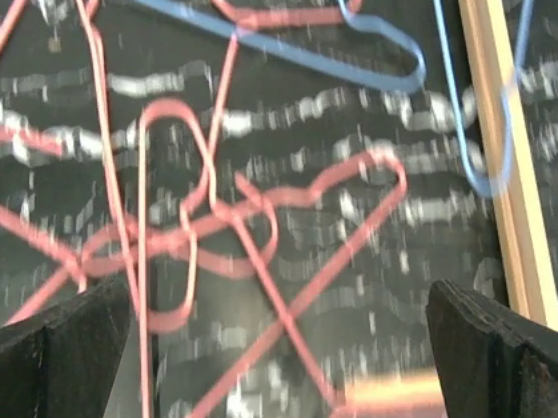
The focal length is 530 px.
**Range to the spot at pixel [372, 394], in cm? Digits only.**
31.9

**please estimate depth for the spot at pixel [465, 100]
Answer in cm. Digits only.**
40.2

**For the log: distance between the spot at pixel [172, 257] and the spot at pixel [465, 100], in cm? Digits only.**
25.0

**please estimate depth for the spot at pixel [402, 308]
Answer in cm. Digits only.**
35.5

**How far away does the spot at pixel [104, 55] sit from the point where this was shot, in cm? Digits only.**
37.7

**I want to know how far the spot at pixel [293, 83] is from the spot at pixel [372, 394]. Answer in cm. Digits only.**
22.4

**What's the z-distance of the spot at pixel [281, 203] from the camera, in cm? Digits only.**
36.4

